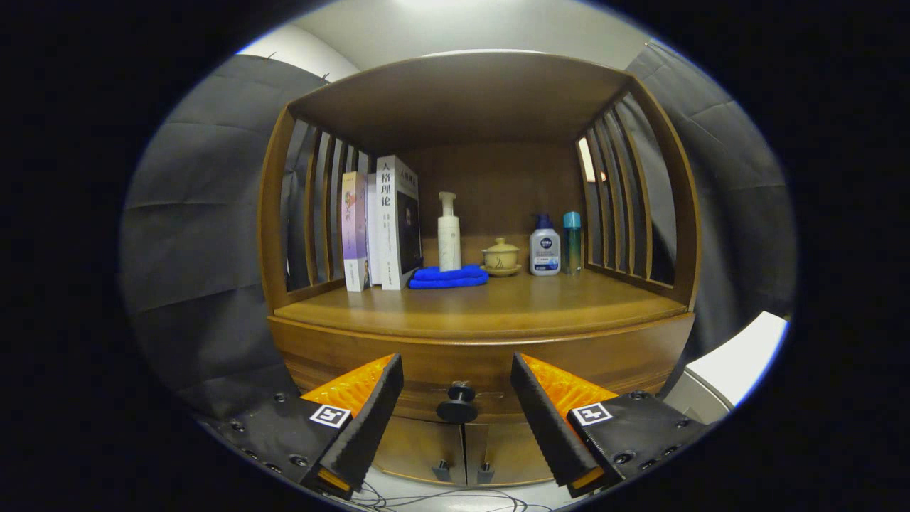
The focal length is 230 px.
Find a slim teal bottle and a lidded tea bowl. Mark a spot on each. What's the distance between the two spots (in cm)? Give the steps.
Slim teal bottle: pixel (572, 242), depth: about 42.3 cm
Lidded tea bowl: pixel (500, 257), depth: about 44.4 cm
Offset in the image plane: about 15.0 cm
Depth offset = 44.4 - 42.3 = 2.1 cm
Distance = sqrt(offset in the image plane^2 + depth offset^2) = sqrt(15.0^2 + 2.1^2) = 15.1 cm
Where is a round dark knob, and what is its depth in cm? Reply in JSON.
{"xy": [456, 407], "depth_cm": 15.7}
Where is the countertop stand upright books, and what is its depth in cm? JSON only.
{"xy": [380, 227], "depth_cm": 37.3}
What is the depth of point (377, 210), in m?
0.369
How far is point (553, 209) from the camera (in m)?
0.500
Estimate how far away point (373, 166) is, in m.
0.529
